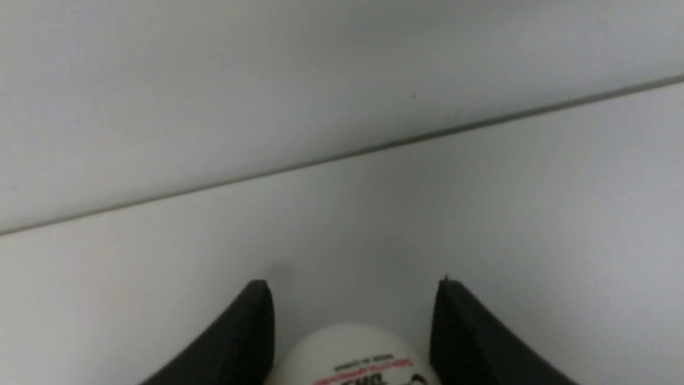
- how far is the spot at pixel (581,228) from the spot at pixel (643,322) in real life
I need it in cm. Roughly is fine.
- 3 cm
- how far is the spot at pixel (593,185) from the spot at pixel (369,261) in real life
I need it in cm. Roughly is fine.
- 7 cm
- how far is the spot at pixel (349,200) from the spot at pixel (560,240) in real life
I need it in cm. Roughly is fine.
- 6 cm
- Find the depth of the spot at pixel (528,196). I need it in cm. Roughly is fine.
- 15 cm
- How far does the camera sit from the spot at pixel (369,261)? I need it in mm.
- 141 mm
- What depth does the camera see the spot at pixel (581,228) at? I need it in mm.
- 141 mm
